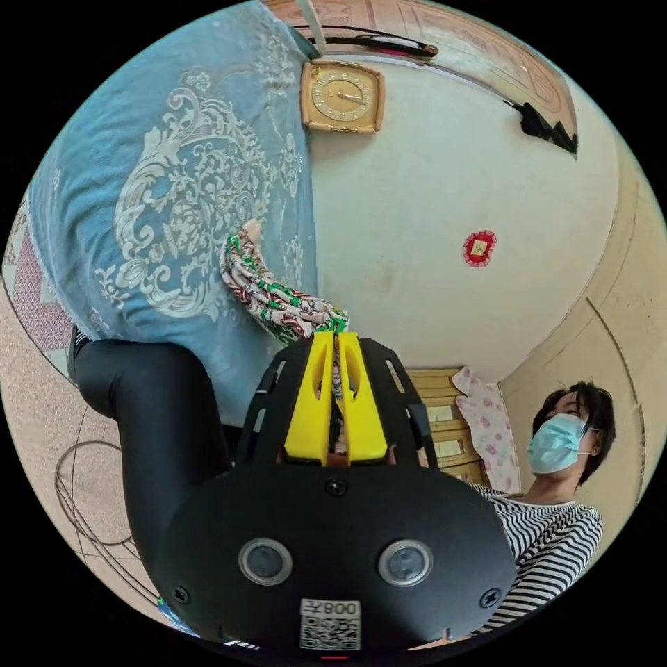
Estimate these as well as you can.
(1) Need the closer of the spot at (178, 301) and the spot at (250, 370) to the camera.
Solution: The spot at (178, 301) is closer.
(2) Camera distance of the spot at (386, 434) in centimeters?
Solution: 6.6 centimeters from the camera.
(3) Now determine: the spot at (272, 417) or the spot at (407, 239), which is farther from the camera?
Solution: The spot at (407, 239).
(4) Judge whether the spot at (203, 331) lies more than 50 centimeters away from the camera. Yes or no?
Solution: No.
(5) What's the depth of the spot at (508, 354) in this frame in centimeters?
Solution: About 227.1 centimeters from the camera.
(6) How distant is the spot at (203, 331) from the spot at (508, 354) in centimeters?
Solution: The distance is about 349.1 centimeters.
